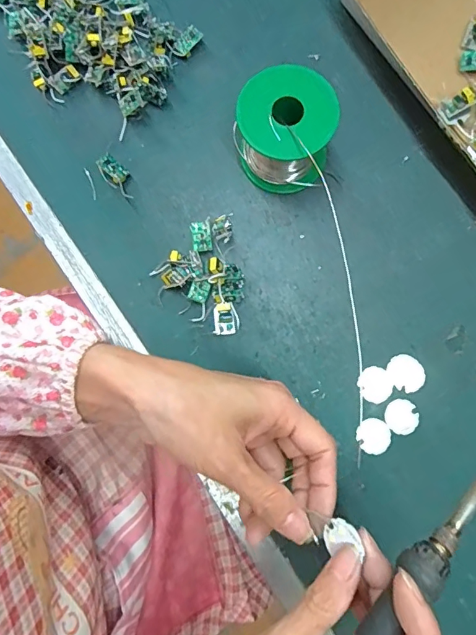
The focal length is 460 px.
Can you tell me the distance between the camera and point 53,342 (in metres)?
0.269

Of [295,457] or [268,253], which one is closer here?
[295,457]

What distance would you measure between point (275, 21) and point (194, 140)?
0.133 meters

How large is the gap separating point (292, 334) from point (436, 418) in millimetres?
123

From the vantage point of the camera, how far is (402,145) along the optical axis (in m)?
0.364

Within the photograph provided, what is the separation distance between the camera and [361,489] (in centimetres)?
35.1

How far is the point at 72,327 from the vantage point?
279 millimetres

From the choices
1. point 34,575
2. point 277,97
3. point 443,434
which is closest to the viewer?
point 34,575

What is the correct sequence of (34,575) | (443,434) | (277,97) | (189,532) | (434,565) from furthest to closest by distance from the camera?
(189,532) → (443,434) → (277,97) → (34,575) → (434,565)

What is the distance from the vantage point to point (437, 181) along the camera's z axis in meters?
0.363

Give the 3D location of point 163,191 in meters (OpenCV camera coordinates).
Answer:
(-0.060, -0.106, 0.371)

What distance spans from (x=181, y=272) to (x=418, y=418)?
208 mm

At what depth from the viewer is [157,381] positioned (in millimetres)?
255

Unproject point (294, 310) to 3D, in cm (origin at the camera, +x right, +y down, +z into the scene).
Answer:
(4.5, -0.9, 36.2)

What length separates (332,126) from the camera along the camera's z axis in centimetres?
29.5

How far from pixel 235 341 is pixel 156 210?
0.123 metres

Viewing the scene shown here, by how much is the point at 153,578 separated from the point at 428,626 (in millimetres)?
284

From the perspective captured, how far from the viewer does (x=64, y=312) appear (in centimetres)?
28.5

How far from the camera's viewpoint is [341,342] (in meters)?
0.356

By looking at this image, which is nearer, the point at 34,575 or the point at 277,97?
the point at 34,575

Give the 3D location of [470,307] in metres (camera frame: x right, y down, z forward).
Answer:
(0.181, -0.010, 0.355)

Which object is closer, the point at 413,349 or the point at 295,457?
the point at 295,457

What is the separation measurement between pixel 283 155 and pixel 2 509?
0.857 ft
